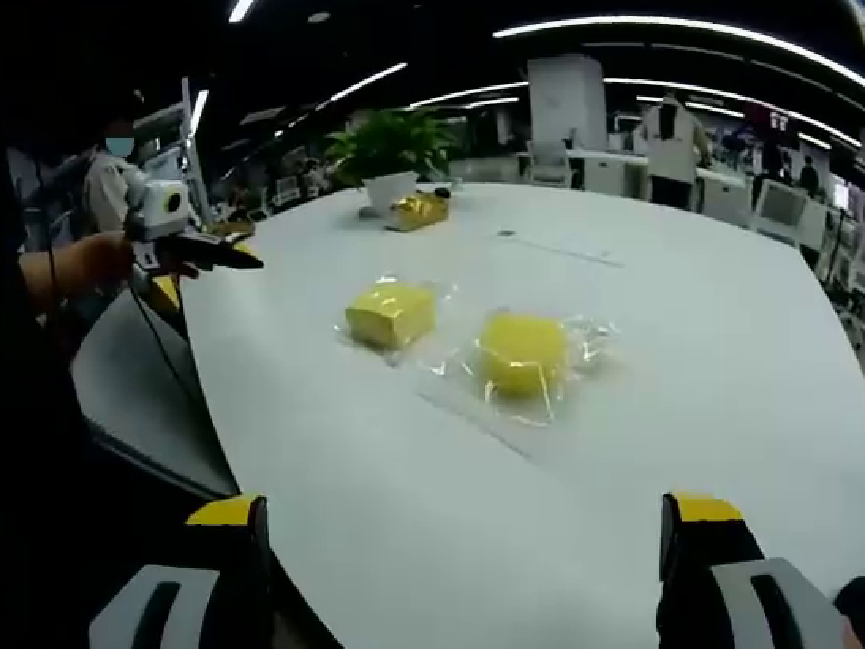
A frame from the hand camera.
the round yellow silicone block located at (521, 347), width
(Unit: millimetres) about 71 millimetres
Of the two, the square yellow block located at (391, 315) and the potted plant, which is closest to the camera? the square yellow block
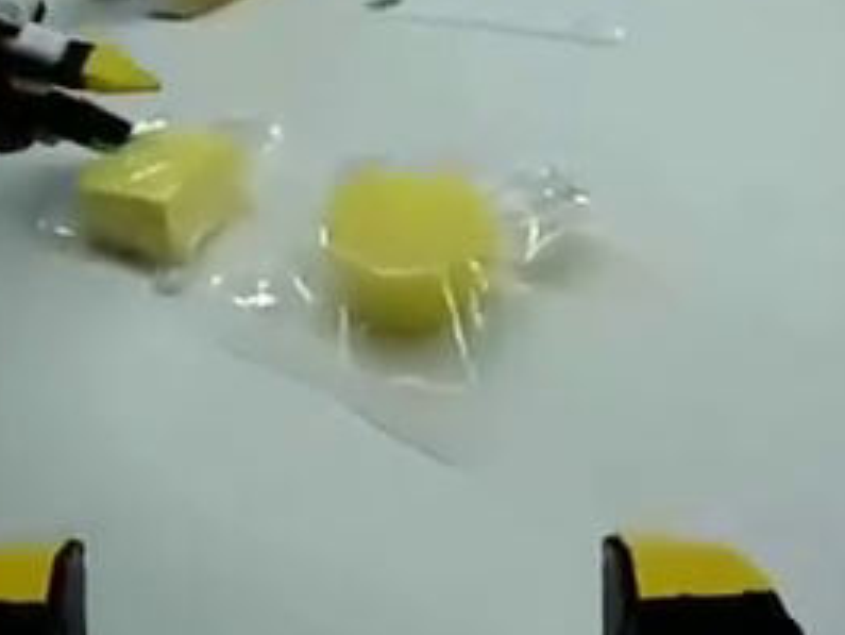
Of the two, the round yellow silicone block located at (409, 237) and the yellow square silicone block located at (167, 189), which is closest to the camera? the round yellow silicone block
